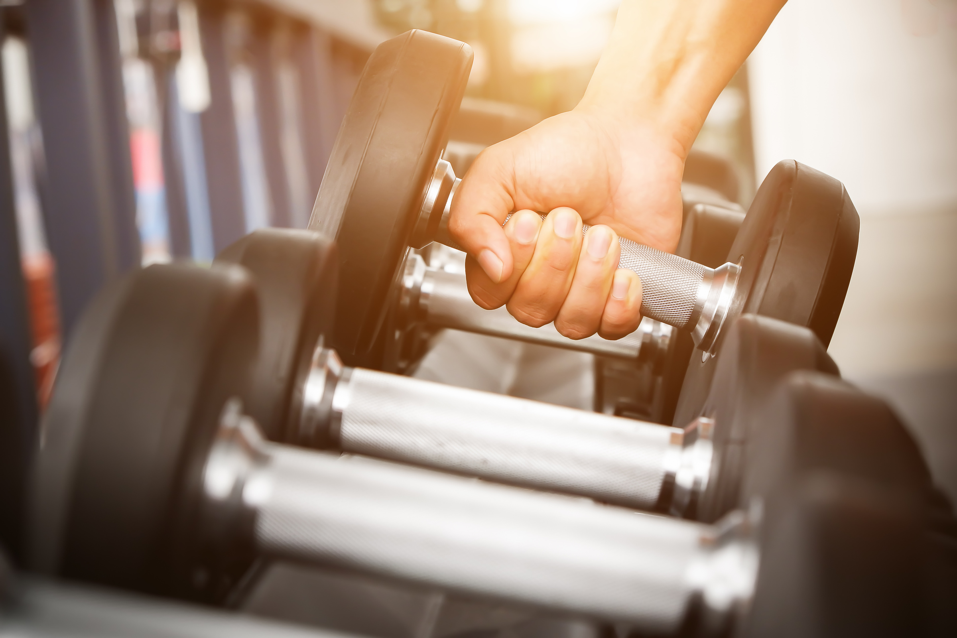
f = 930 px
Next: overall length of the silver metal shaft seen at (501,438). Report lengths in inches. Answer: 6.7
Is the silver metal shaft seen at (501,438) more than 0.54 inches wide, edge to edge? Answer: yes
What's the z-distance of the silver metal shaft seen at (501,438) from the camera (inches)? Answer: 15.1
